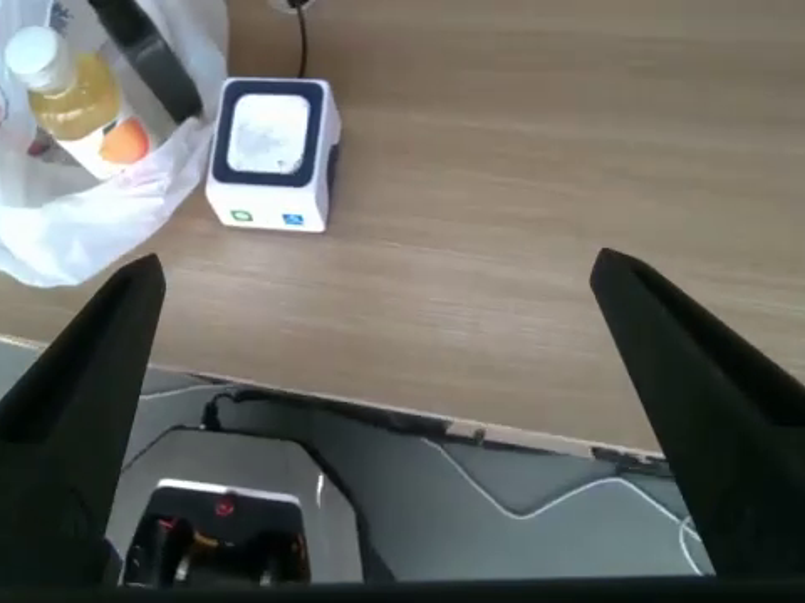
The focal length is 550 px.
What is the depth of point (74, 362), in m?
0.089
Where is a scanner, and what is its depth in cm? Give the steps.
Position in the image: (272, 151)
Edge pixels: (262, 229), (285, 80)
Apparent span = √((285 − 262)² + (229 − 80)²) = 151 px
Physical span ≈ 12.2 cm
Distance = focal length × physical span / apparent span = 550 × 12.2 / 151 = 44.4 cm
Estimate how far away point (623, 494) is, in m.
1.110
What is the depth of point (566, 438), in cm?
40.5
